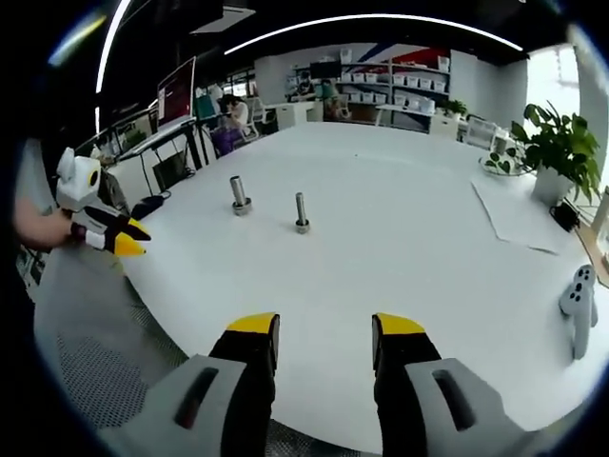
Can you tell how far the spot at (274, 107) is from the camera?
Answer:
about 341.7 cm
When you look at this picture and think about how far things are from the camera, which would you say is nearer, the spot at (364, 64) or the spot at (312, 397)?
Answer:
the spot at (312, 397)
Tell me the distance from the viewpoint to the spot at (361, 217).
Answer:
about 31.5 cm
